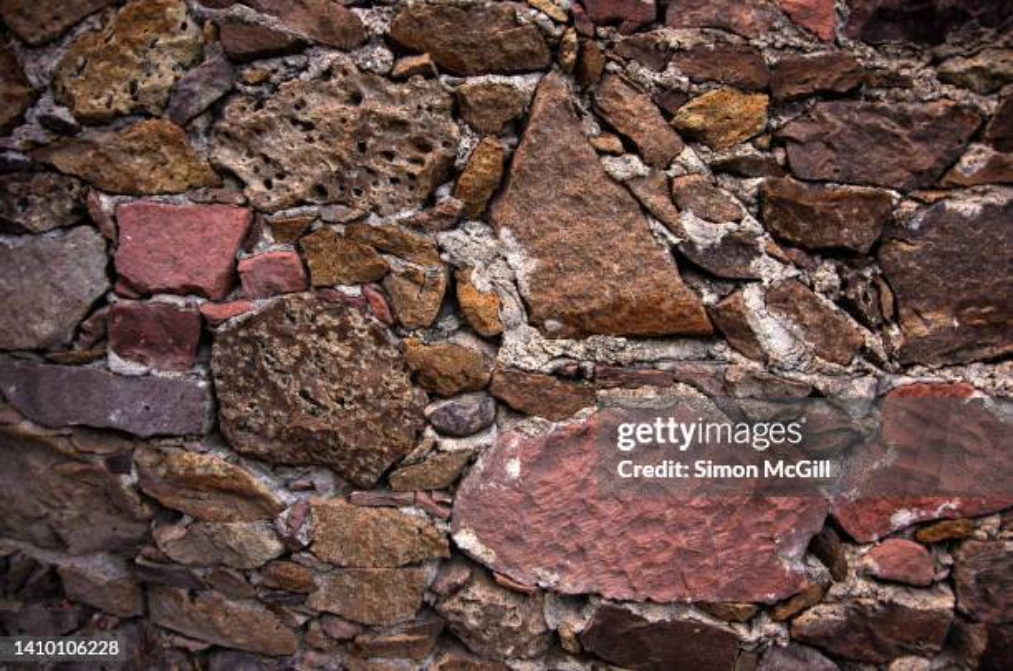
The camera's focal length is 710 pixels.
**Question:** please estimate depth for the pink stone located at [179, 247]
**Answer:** approximately 925 millimetres

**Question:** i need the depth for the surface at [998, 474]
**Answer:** approximately 910 millimetres

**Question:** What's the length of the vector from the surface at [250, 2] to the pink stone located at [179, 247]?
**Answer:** approximately 320 millimetres

